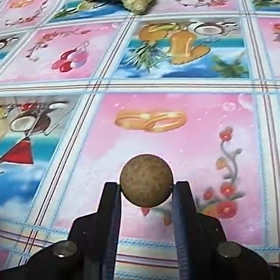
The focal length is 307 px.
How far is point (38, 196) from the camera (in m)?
0.188
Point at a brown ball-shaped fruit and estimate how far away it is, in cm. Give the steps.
Location: (146, 174)
Edge pixels: (137, 155), (155, 207)
Size in pixels = √((155 - 137)² + (207 - 155)²) = 55 px
Real size ≈ 2.2 cm
Depth = focal length · real size / size in pixels = 307 · 2.2 / 55 = 12.3 cm
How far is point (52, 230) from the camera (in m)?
0.167
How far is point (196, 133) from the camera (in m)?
0.208
